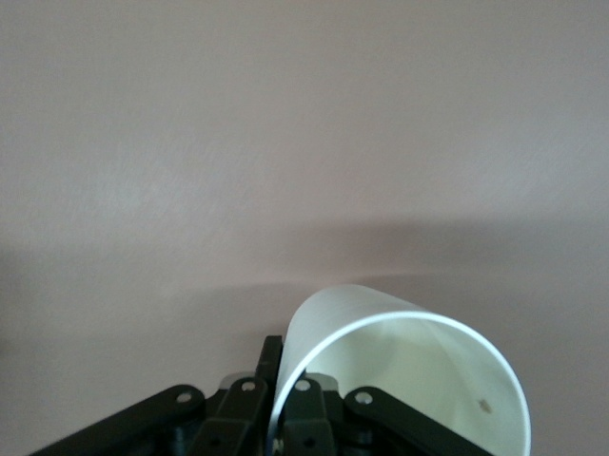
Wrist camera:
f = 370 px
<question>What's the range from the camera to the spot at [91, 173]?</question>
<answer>223 mm</answer>
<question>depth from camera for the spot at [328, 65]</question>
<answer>221 mm</answer>
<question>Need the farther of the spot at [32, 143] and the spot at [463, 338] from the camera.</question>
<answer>The spot at [32, 143]</answer>
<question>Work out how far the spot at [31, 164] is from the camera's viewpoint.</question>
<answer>223 mm</answer>
